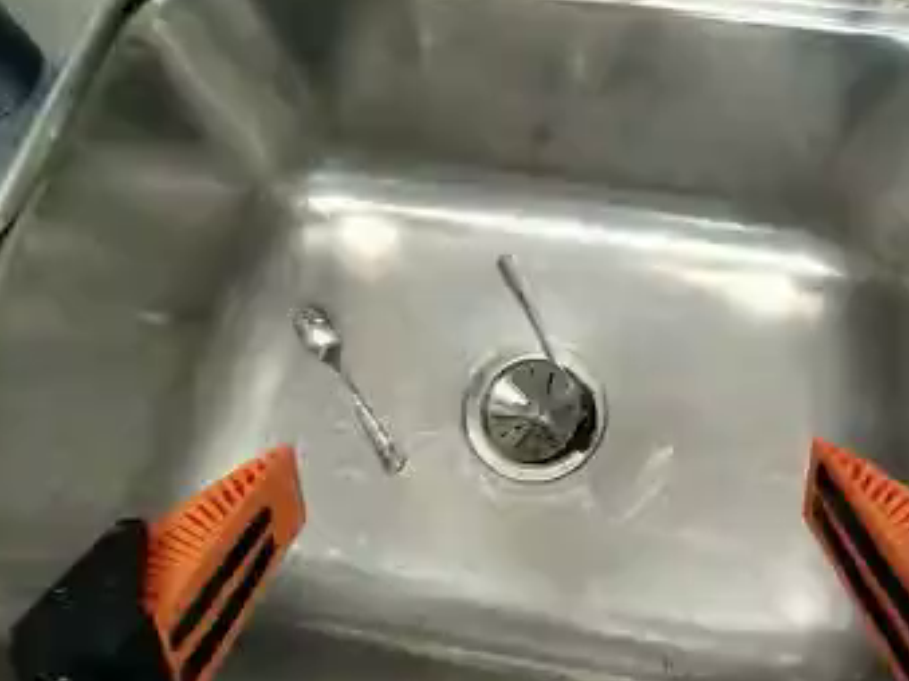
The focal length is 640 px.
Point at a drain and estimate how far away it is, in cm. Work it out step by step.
Pixel: (532, 408)
Endpoints: (465, 418), (604, 418)
Size in the image = 604 - 465 = 139 px
Actual size ~ 11.1 cm
Distance = focal length * actual size / size in the image = 640 * 11.1 / 139 = 51.1 cm
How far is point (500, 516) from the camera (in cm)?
48.4
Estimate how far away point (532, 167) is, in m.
0.52
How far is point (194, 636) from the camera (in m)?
0.13
